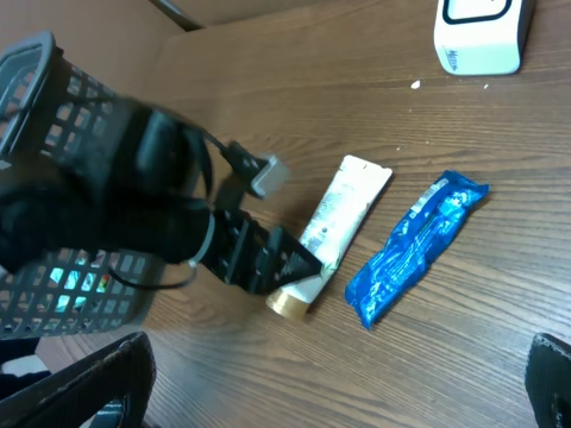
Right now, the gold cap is 369 mm from the gripper tips.
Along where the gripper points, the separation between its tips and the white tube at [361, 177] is 383 mm.
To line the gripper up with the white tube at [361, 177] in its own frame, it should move 26 mm right and 89 mm down.
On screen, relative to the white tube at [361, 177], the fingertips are lower.
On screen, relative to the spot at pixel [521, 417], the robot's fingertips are higher.
